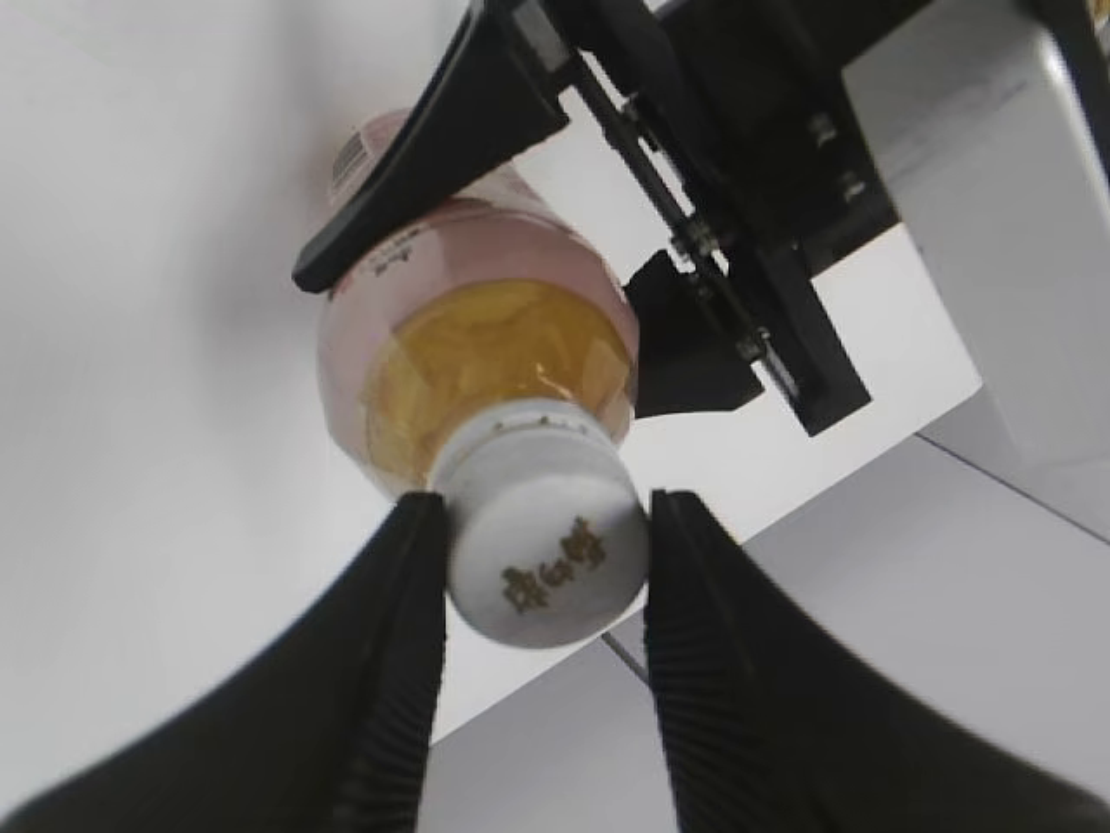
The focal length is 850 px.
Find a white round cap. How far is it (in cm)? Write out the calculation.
Location: (548, 550)
Edge pixels: (520, 402), (563, 643)
Apparent size = √((563 - 520)² + (643 - 402)²) = 245 px
Real size ≈ 3.5 cm
Distance = focal length · real size / apparent size = 850 · 3.5 / 245 = 12.1 cm
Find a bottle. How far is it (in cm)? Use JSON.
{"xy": [479, 337], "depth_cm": 14.0}
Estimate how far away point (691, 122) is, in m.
0.161
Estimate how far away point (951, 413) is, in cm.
76.9
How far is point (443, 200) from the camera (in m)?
0.166
